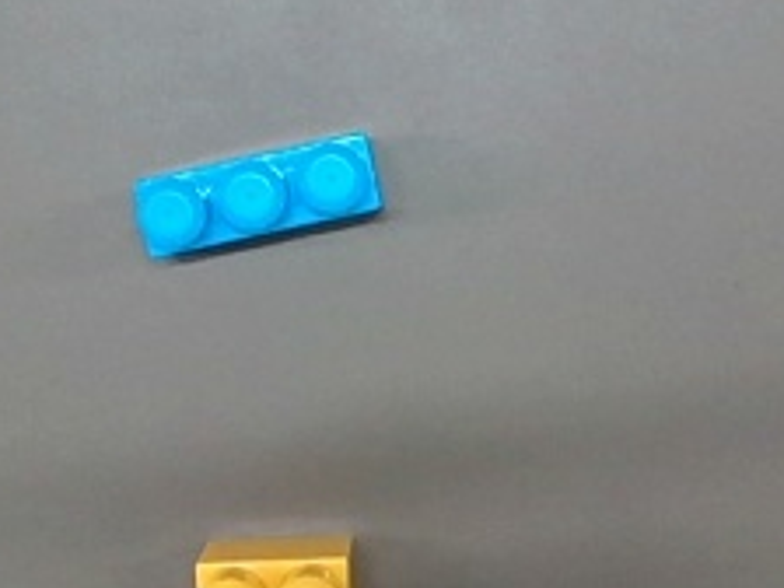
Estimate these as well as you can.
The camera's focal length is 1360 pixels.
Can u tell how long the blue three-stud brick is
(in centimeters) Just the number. 9.5
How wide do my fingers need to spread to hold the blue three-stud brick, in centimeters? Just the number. 3.3
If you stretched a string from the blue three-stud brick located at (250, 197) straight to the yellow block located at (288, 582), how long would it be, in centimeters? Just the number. 15.4
